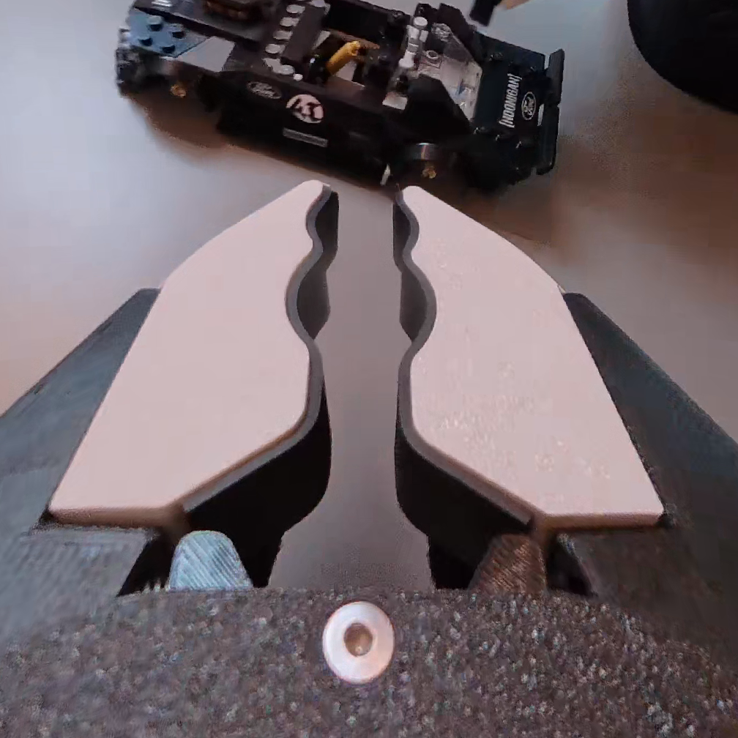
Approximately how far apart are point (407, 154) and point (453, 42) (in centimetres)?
5.1

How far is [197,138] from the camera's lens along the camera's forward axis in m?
0.20

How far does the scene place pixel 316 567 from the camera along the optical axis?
17.2 centimetres

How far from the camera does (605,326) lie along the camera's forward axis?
0.293 ft

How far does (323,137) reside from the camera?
202mm

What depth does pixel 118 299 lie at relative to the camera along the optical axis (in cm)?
18.2

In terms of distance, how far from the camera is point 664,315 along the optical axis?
219mm

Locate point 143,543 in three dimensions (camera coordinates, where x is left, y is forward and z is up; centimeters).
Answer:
(2.3, 6.5, -1.6)

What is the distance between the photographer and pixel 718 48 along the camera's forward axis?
0.821 ft

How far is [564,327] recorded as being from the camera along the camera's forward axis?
0.09 metres

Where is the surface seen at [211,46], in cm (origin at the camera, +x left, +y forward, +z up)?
(5.5, 18.6, 11.3)

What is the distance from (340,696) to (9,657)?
0.096ft

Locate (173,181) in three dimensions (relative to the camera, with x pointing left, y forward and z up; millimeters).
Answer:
(69, 198, 67)

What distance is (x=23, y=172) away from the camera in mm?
188
